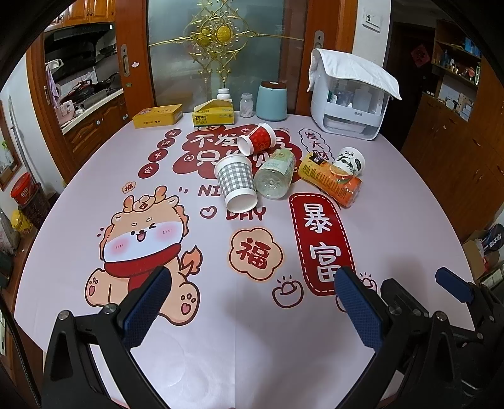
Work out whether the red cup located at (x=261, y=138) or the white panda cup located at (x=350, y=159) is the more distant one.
red cup
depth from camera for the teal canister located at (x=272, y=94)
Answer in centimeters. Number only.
55.2
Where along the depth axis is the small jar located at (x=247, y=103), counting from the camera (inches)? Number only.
23.9
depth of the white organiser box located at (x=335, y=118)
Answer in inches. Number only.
21.8
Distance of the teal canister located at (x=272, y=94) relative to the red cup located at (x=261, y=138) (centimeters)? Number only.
25.0
